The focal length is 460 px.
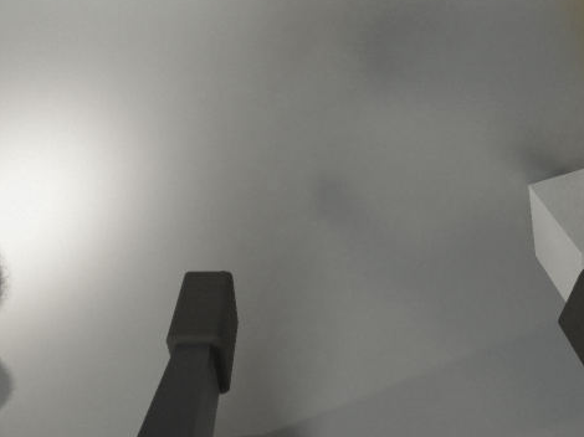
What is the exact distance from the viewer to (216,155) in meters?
0.155

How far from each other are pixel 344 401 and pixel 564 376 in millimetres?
111

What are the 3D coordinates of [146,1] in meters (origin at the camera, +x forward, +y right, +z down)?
(0.125, -0.040, -0.060)

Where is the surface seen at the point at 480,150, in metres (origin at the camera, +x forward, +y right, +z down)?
(0.154, 0.064, -0.023)

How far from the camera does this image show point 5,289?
0.633 feet

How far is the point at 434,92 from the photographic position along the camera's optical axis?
0.463 ft

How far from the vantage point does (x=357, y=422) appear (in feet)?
0.846

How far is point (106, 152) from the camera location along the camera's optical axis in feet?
0.504

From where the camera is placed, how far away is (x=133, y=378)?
231 millimetres

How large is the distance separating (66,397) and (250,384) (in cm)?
9.6

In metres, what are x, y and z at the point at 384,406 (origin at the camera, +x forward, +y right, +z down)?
(0.248, 0.049, 0.100)

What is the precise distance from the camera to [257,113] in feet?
0.476

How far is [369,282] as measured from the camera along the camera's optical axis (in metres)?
0.192

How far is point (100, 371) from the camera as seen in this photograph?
228mm
